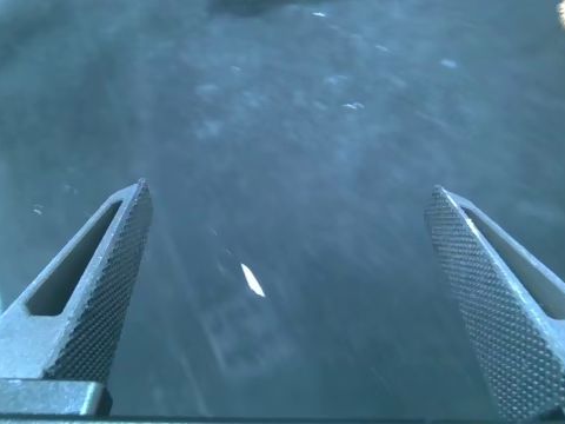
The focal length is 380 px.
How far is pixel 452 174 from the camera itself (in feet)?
0.837

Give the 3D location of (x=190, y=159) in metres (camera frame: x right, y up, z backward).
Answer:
(-0.074, 0.042, -0.302)

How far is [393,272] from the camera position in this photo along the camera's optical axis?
24.0cm

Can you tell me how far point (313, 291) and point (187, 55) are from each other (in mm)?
243

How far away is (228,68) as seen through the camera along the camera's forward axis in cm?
32.9

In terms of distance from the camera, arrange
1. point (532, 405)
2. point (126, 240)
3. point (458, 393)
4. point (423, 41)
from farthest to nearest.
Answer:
1. point (423, 41)
2. point (458, 393)
3. point (126, 240)
4. point (532, 405)

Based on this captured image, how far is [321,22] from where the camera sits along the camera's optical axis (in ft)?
1.073

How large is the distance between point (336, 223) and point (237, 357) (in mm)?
107

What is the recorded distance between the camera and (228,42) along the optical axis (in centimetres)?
34.1

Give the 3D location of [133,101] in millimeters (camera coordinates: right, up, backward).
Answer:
(-135, 99, -338)

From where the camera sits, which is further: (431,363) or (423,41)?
(423,41)

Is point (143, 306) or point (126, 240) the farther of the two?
point (143, 306)

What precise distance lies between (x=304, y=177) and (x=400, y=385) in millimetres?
145

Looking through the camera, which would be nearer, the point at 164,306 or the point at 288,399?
the point at 288,399

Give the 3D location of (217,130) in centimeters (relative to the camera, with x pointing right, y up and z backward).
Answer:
(-5.3, 6.6, -30.7)

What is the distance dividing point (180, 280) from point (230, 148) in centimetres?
10.7

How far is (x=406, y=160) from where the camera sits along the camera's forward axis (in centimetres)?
26.5

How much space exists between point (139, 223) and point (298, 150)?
181 millimetres

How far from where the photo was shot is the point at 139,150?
0.317m

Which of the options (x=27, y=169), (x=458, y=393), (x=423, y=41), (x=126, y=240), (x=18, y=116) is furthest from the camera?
(x=18, y=116)

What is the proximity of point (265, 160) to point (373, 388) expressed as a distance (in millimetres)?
167

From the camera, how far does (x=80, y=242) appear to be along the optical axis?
0.098 metres

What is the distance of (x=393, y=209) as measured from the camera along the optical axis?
255 mm
